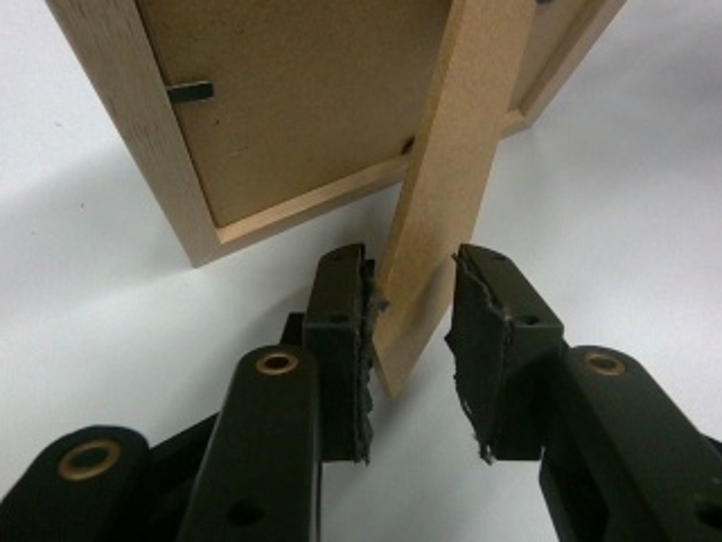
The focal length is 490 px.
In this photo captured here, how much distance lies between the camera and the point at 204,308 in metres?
0.132

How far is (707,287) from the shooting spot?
142 mm

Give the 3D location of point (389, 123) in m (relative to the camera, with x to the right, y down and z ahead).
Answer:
(0.007, -0.035, 0.117)

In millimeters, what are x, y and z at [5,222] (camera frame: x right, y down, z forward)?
(-103, -14, 141)

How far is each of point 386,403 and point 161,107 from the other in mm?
84

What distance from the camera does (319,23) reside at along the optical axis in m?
0.079

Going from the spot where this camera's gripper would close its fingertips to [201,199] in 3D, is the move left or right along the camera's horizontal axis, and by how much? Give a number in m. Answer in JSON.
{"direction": "left", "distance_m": 0.043}

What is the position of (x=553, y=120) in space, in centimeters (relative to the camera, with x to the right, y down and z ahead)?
(6.7, -5.2, 17.0)

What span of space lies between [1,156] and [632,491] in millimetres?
183

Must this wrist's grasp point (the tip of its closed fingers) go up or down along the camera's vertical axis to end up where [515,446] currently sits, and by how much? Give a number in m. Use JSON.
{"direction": "down", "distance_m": 0.026}

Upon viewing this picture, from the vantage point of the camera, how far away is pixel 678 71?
7.29 inches

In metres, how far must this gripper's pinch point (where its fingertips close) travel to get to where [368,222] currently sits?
0.038

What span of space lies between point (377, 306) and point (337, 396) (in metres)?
0.018

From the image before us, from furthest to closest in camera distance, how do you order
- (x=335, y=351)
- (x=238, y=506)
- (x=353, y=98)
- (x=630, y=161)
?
(x=630, y=161) > (x=353, y=98) > (x=335, y=351) > (x=238, y=506)

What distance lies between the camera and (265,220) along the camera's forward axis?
0.444 ft

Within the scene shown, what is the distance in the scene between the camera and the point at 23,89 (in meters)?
0.165

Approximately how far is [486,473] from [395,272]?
0.062m

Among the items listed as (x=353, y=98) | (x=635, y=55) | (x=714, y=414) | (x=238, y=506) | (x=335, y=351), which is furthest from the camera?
(x=635, y=55)

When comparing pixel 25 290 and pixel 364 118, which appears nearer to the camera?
pixel 364 118

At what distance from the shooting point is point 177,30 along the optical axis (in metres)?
0.067

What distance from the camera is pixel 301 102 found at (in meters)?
0.091

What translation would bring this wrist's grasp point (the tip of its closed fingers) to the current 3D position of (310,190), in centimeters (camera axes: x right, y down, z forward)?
(-2.5, -2.4, 2.3)

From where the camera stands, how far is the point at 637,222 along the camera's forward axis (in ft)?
0.498

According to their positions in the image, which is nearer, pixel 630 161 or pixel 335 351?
pixel 335 351

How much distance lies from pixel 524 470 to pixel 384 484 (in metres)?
0.034

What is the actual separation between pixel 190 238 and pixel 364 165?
2.06 inches

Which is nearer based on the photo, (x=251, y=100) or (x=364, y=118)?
(x=251, y=100)
